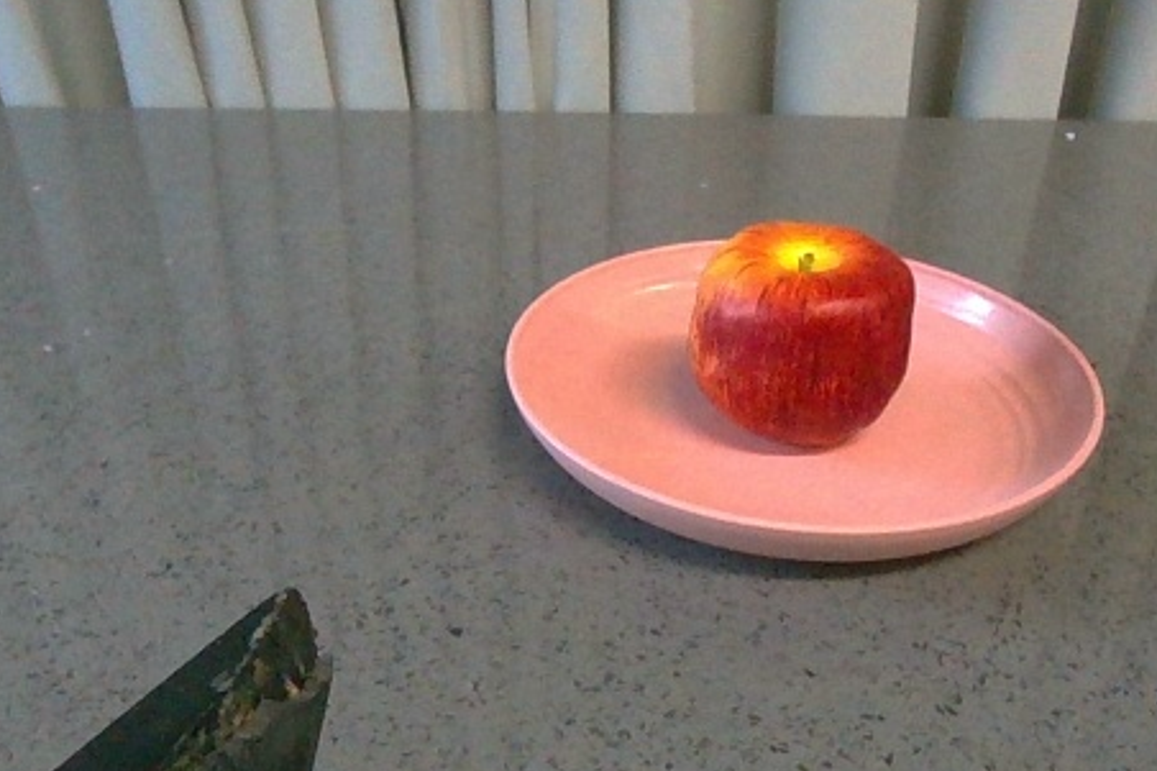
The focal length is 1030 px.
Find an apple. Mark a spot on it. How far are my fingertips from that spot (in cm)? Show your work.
Where the fingertips would meet: pixel (723, 603), depth ~ 10.2 cm
Apple: pixel (802, 311), depth ~ 29.8 cm
Forward = object depth - fingertip depth = 29.8 - 10.2 = 19.6 cm
Right of the fingertips ~ 4.0 cm
Down from the fingertips ~ -4.4 cm
Distance = sqrt(forward**2 + right**2 + down**2) = sqrt(19.6**2 + 4.0**2 + (-4.4)**2) = 20.5 cm
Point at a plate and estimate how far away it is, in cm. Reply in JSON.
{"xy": [989, 426], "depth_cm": 34.8}
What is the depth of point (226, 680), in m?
0.081
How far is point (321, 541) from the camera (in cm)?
29.8
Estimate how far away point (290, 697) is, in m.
0.089
